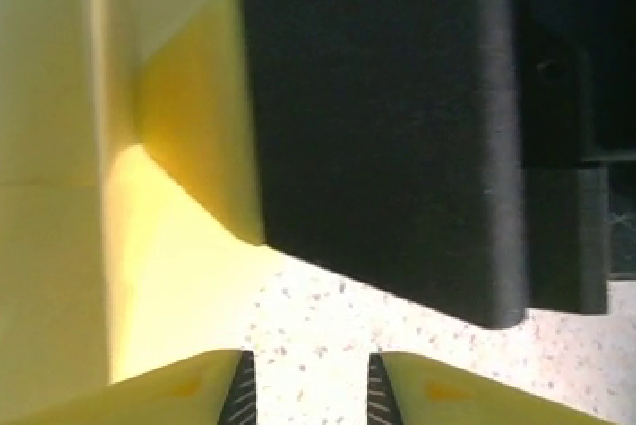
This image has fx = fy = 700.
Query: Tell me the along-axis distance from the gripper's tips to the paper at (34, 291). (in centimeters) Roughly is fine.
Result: Approx. 3 cm
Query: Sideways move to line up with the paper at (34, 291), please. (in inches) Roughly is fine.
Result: Left: 2 in
